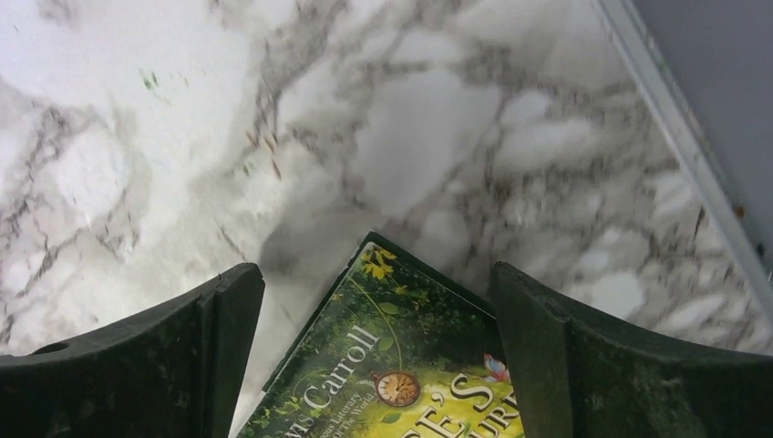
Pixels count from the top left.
how far left or right do the fingers have to go to be in line with the green book
(Unit: centimetres) -> 0.7 right
the depth at the green book, in centimetres? Digits only. -> 13.9
